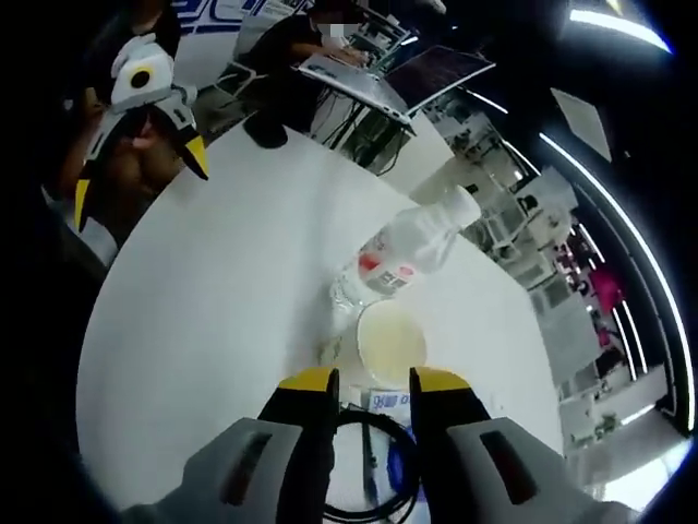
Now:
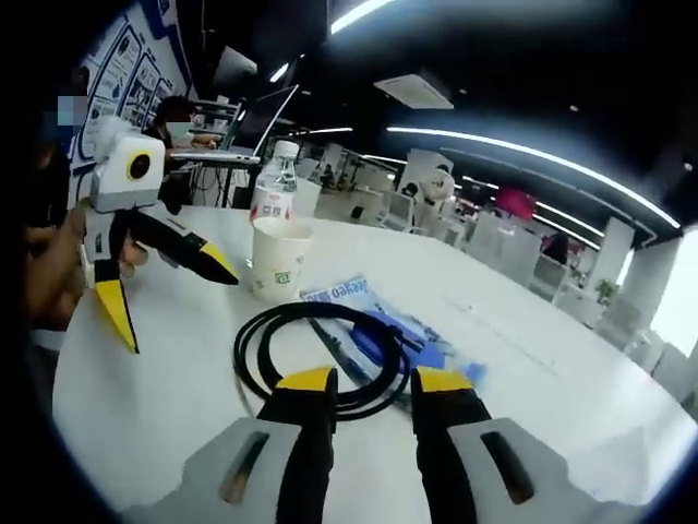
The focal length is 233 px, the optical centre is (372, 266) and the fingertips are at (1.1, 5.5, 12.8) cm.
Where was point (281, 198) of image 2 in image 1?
[414, 275]
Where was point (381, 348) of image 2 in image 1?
[404, 477]
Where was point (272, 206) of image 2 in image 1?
[396, 277]
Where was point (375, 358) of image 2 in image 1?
[394, 484]
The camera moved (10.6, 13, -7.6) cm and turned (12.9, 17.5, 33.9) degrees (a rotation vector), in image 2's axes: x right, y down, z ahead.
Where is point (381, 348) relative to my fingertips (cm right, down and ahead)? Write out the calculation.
Match in image 1: (404, 477)
Lens distortion: too large to triangulate
Estimated depth ~ 21.1 cm
Right of the camera ~ 0.8 cm
Down from the camera ~ 7.9 cm
From the fingertips = (right, down, depth) - fingertips = (0.8, 7.9, 21.1) - (1.1, 5.5, 12.8) = (-0.3, 2.4, 8.3) cm
Between the fingers? no
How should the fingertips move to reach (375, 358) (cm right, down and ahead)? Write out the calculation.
Match in image 1: (394, 484)
Lens distortion: too large to triangulate
Estimated depth ~ 20.2 cm
Right of the camera ~ 0.3 cm
Down from the camera ~ 8.5 cm
From the fingertips = (right, down, depth) - fingertips = (0.3, 8.5, 20.2) - (1.1, 5.5, 12.8) = (-0.8, 3.0, 7.4) cm
Between the fingers? no
